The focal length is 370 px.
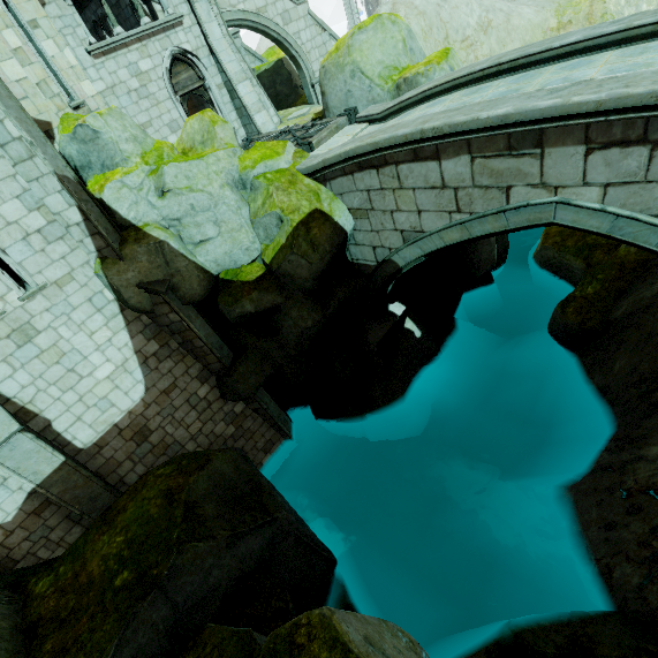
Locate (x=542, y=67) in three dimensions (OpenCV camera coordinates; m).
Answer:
(4.14, -5.09, 7.25)

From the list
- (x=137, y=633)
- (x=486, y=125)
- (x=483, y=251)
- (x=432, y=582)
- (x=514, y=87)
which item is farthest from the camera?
(x=483, y=251)

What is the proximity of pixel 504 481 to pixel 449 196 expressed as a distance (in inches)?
342

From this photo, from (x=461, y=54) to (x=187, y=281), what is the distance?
41916 mm

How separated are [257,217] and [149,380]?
16.5 ft

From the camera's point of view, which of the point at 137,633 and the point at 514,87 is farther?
the point at 514,87

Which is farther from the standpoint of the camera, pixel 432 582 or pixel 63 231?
pixel 432 582

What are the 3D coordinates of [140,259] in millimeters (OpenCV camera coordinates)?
(-4385, -1603, 8444)

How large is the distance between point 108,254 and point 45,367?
281cm

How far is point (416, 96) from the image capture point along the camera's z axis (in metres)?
9.00

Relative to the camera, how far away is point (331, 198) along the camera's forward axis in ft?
28.4

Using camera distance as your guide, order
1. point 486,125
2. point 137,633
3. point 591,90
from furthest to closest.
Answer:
point 137,633, point 486,125, point 591,90

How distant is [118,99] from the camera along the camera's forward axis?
1128 centimetres

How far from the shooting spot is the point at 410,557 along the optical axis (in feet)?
36.6

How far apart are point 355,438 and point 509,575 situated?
6341mm

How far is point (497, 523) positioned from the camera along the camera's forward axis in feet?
33.7

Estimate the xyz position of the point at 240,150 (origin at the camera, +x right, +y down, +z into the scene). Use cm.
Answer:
(-216, -434, 890)

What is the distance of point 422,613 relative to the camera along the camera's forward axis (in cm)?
980

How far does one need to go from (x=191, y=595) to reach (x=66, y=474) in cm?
379

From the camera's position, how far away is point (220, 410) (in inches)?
435

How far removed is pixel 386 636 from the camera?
17.8 feet

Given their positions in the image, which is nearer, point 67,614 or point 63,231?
point 67,614

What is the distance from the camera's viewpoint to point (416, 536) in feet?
37.9
